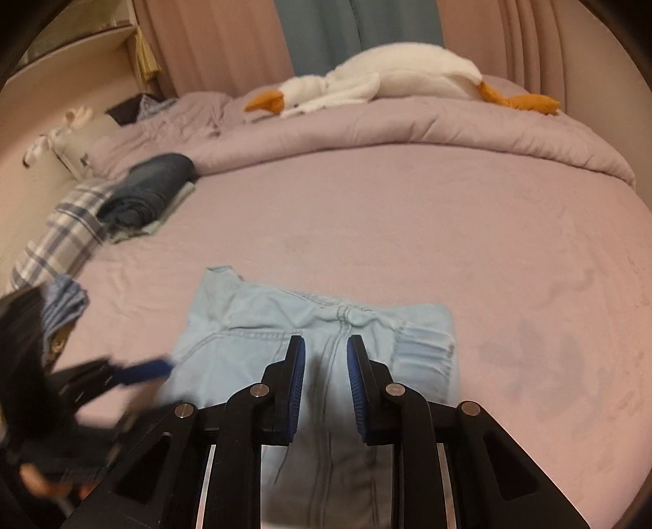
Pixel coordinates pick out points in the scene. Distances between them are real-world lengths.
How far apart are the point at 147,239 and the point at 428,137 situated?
615mm

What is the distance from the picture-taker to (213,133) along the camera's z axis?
62.0cm

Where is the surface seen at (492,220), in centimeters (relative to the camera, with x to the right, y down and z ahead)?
(20.8, -6.7, 25.6)

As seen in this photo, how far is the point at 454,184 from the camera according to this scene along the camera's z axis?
0.320 meters

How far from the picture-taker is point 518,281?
0.196 m

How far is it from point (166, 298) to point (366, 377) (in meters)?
0.308

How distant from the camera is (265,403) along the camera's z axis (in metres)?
0.073

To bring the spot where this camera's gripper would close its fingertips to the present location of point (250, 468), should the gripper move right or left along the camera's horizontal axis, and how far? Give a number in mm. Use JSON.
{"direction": "left", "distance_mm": 20}

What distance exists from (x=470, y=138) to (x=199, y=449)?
0.581 meters

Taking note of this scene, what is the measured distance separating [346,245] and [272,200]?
7.05 inches

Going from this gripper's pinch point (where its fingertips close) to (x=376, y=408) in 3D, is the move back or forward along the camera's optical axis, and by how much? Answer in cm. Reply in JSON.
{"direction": "back", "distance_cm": 5.5}

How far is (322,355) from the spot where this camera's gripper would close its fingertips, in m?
0.053

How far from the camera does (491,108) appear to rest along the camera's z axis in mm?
391

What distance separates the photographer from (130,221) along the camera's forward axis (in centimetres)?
39.4

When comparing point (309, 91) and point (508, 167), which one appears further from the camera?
point (309, 91)

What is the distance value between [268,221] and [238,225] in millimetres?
52

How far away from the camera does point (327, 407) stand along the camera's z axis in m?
0.153

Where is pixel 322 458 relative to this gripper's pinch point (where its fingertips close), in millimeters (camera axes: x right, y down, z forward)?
(-3, 86, 5)

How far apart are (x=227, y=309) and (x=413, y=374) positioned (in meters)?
0.180

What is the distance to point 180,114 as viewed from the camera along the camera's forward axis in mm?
780

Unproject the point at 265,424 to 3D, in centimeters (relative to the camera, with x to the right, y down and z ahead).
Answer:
(-1.9, 4.7, 6.7)

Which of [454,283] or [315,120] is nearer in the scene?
[454,283]

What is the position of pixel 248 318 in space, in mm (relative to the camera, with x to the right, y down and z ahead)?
(-71, 40, 220)

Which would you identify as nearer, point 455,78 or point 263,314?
point 263,314

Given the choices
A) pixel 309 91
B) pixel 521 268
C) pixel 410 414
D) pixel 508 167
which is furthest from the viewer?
pixel 309 91

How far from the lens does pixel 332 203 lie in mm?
349

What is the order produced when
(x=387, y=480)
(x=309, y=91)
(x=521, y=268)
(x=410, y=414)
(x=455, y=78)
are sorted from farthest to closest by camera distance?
(x=309, y=91) → (x=455, y=78) → (x=521, y=268) → (x=387, y=480) → (x=410, y=414)
